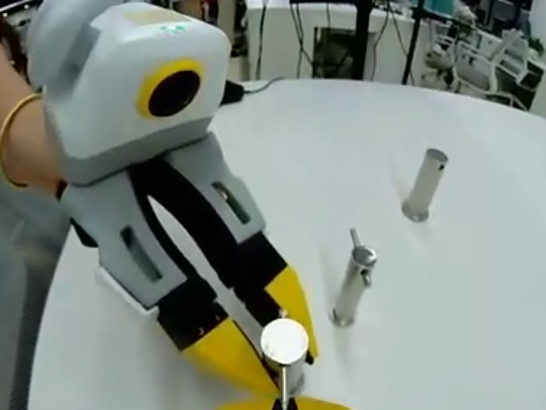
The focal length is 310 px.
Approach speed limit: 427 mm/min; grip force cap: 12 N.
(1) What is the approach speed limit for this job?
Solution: The approach speed limit is 427 mm/min.
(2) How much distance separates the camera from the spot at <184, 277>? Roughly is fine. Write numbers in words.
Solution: Twelve centimetres
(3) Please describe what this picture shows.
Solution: A person's hand is holding a grey and white gripper with yellow fingertips near several small metal posts on a white table.
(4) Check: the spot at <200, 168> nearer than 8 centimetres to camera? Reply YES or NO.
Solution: NO
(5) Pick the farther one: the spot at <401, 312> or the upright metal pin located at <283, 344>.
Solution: The spot at <401, 312>
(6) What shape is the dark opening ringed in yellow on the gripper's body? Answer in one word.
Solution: Round
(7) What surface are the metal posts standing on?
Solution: A white tabletop
